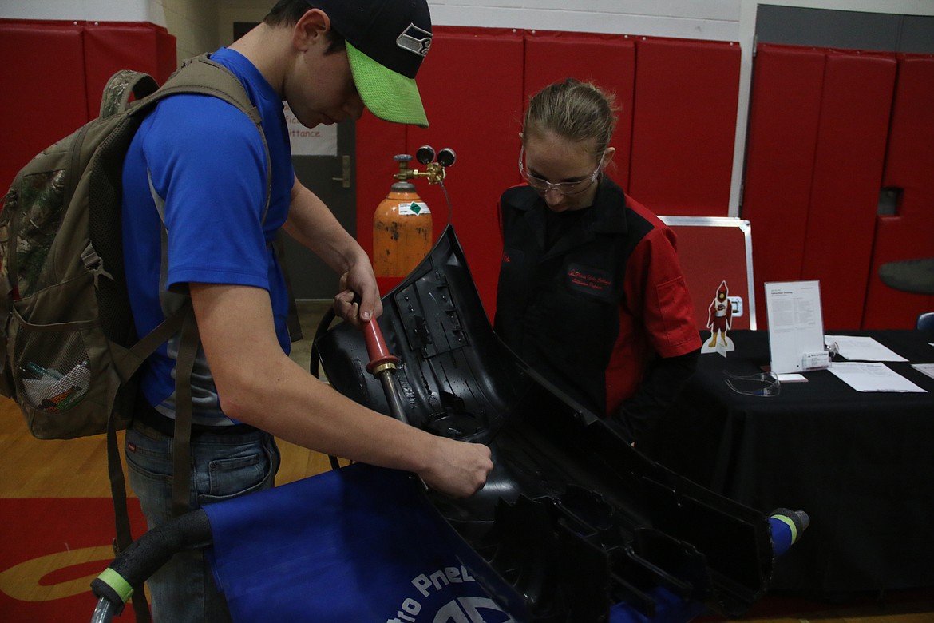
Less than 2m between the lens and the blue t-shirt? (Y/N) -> Y
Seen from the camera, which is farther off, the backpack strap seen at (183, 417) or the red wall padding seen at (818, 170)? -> the red wall padding
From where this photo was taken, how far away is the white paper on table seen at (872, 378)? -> 2.54m
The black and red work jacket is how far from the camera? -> 2.00m
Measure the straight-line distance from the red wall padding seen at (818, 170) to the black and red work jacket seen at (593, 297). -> 2.53m
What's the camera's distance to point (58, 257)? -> 1.38m
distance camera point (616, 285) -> 1.98m
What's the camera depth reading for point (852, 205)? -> 4.14m
